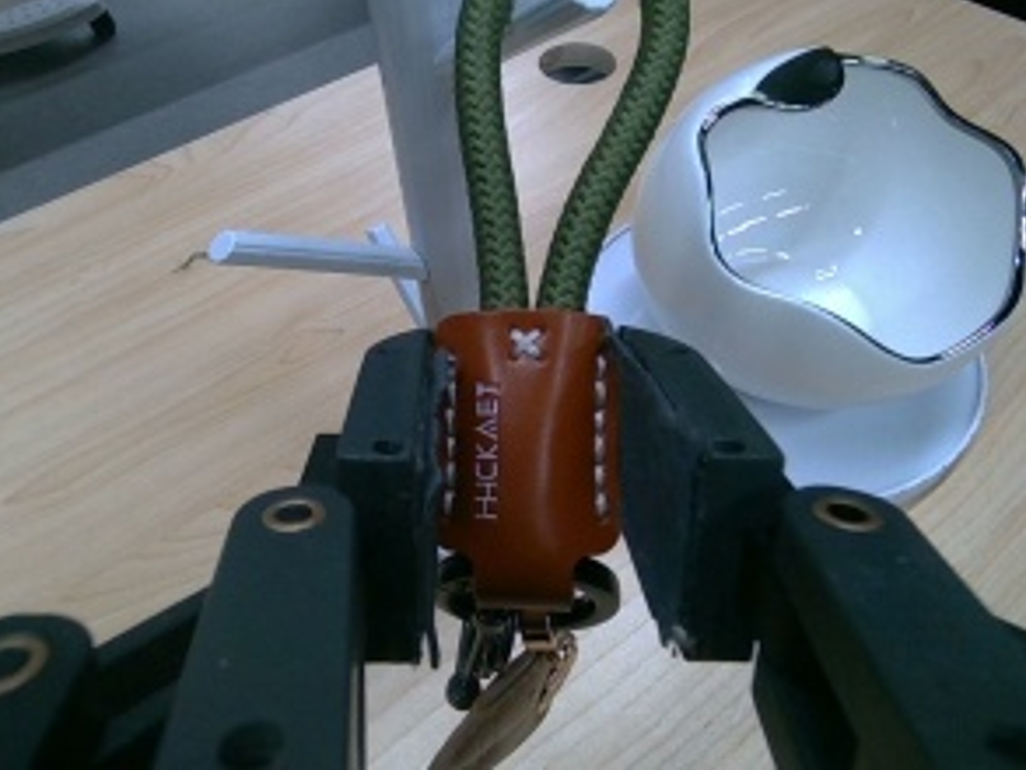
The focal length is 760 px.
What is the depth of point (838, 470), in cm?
27.9
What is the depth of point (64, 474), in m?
0.31
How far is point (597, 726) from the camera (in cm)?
24.2
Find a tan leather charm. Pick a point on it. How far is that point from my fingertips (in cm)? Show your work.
Where the fingertips would meet: at (513, 400), depth: about 11.4 cm
Tan leather charm: at (527, 453), depth: about 9.1 cm
Ahead = object depth - fingertip depth = 9.1 - 11.4 = -2.3 cm
Right of the fingertips: about 0.0 cm
Down from the fingertips: about 0.5 cm
Total distance = sqrt(ahead^2 + right^2 + down^2) = sqrt((-2.3)^2 + 0.0^2 + 0.5^2) = 2.4 cm
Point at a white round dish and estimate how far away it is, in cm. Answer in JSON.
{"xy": [884, 446], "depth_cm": 28.4}
